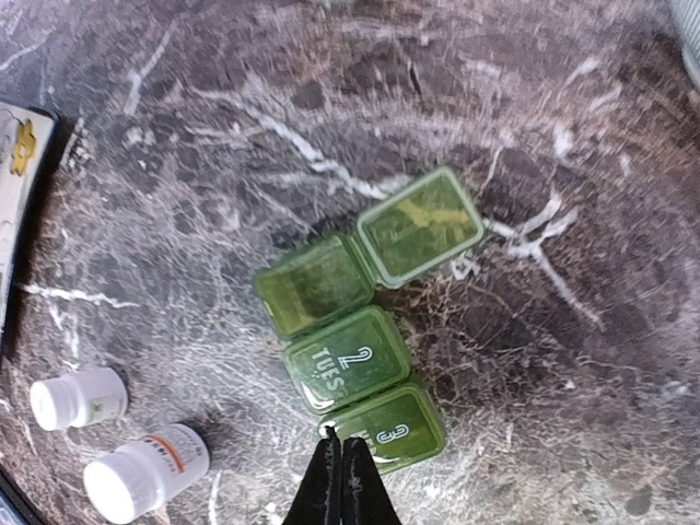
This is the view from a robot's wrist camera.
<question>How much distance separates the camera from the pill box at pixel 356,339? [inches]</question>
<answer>Depth: 4.9 in.</answer>
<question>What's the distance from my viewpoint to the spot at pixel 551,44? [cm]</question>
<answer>Its depth is about 13.4 cm.</answer>
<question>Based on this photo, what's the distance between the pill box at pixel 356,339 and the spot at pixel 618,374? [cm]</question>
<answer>I'd say 11.1 cm.</answer>
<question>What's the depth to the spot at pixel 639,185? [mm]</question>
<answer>Estimated at 122 mm.</answer>
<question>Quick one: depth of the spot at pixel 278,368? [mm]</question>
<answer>Roughly 157 mm from the viewpoint.</answer>
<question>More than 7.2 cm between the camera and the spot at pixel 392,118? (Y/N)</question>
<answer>Y.</answer>
